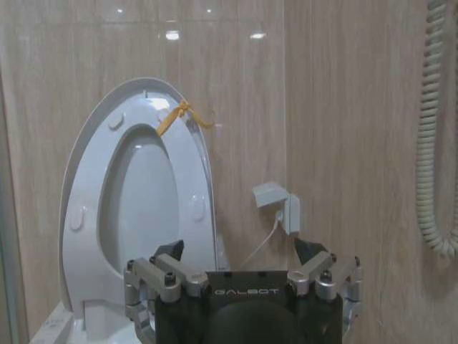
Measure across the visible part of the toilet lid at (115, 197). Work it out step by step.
Physical size ≈ 36.1 cm
Opposite edges: (61, 200), (211, 192)
Size in the image = √((211 - 61)² + (200 - 192)²) = 150 px
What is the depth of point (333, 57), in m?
0.56
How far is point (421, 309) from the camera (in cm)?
33.5
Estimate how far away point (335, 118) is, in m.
0.55
